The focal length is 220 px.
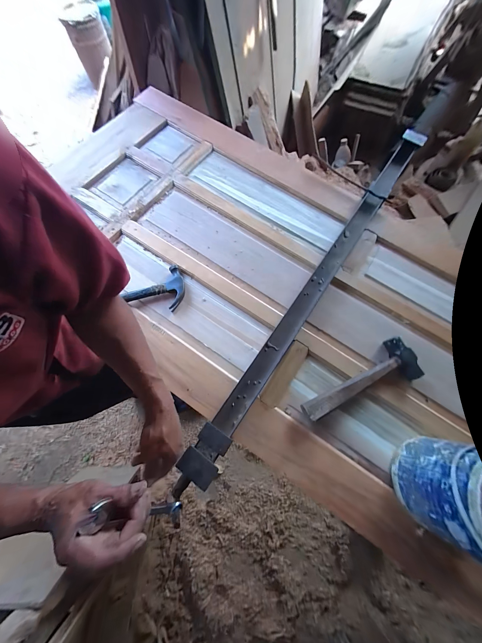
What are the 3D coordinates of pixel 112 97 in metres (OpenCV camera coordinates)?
(-0.841, -1.467, 1.456)

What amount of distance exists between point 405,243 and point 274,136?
2.833 feet

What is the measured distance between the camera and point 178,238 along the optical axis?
2.143 feet

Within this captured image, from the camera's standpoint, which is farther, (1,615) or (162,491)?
(162,491)

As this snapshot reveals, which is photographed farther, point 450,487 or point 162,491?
point 162,491

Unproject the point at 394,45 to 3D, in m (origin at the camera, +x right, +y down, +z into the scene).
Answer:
(0.988, -1.781, 1.430)

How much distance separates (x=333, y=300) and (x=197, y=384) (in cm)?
40.7

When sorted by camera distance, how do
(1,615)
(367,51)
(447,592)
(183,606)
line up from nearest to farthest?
(447,592), (1,615), (183,606), (367,51)

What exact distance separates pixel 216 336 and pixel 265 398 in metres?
0.19

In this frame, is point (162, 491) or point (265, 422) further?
point (162, 491)

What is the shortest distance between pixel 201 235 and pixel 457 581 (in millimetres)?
965

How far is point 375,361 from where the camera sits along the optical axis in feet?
1.83

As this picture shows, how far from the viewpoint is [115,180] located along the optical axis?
0.73 meters

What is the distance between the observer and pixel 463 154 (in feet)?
4.50

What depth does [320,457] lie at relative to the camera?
1.590 ft

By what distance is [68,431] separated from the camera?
1.11m

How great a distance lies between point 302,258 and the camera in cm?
63.9

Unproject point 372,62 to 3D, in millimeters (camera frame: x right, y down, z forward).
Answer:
(863, -1705, 1460)

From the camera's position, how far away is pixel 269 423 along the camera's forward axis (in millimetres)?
502

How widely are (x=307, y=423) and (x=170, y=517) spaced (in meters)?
0.92

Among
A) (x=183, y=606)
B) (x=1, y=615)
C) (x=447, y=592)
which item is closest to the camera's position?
(x=447, y=592)

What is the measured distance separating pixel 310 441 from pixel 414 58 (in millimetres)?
2438

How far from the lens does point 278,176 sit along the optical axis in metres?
0.75
